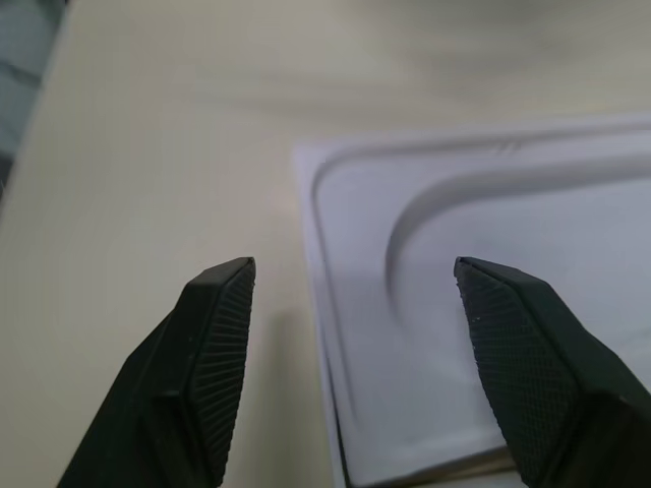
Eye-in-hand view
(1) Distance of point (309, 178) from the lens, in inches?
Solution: 4.9
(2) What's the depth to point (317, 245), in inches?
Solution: 4.5
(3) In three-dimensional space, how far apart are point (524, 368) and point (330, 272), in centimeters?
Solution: 5.3
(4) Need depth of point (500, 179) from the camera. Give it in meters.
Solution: 0.129
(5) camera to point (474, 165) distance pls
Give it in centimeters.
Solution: 12.9
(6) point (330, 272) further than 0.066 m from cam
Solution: yes
